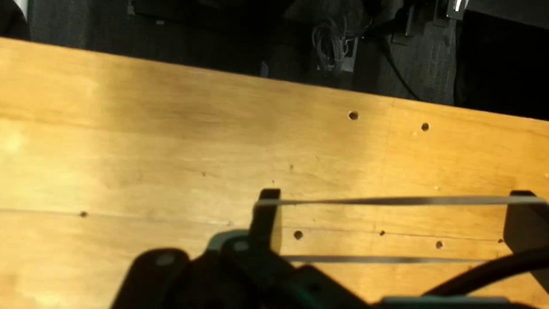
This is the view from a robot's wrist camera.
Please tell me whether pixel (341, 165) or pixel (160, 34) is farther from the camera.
pixel (160, 34)

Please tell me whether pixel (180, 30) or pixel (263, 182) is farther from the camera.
pixel (180, 30)

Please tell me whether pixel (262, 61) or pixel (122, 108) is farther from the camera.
pixel (262, 61)

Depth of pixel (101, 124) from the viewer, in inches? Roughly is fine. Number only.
16

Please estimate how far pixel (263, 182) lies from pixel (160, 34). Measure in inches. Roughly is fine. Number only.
39

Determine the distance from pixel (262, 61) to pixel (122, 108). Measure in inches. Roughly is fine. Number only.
38

